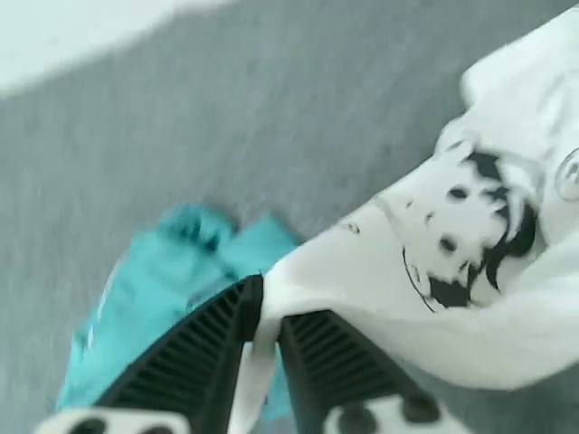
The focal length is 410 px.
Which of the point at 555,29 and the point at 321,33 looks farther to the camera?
the point at 321,33

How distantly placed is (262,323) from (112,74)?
37.4 cm

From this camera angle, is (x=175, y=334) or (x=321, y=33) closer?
(x=175, y=334)

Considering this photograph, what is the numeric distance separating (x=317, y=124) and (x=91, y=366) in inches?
9.61

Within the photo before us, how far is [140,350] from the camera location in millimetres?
269

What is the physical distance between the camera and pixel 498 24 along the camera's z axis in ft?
1.05

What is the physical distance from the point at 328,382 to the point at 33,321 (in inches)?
13.40

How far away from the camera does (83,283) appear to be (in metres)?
0.34

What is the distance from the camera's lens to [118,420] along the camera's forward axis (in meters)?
0.07

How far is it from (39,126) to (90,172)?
3.59 inches

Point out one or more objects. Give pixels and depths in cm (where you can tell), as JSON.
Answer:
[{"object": "teal shirt", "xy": [173, 281], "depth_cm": 27.8}, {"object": "white shirt", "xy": [434, 272]}]

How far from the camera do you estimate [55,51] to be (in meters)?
0.43

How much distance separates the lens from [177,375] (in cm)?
8.9

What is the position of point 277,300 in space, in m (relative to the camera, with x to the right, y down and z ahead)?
(-0.003, 0.024, 0.119)

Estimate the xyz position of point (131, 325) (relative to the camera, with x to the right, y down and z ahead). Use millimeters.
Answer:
(-107, 75, 282)

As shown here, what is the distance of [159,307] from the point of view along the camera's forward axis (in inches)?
10.97

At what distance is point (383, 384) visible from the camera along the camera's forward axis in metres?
0.09

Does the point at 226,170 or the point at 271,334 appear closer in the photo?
the point at 271,334
